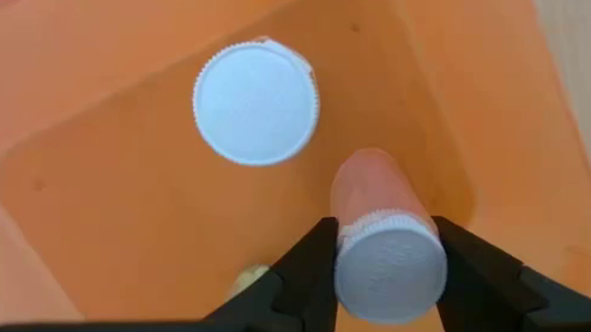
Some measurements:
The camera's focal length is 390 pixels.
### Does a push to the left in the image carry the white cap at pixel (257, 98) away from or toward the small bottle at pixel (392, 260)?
Away from.

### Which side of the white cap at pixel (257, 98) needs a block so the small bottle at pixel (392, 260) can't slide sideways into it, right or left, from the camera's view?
Right.

